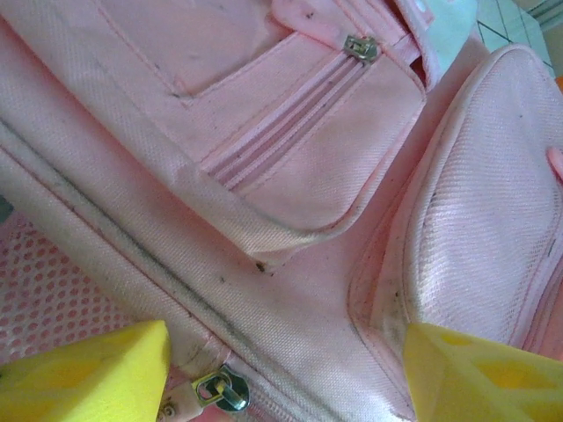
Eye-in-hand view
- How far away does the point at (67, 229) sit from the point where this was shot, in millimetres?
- 89 millimetres
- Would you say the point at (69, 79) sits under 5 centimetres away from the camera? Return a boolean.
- false
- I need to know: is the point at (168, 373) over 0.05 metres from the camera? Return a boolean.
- true
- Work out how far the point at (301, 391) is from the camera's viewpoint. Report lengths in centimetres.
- 10.4 centimetres
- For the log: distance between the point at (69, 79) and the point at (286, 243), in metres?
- 0.074 metres
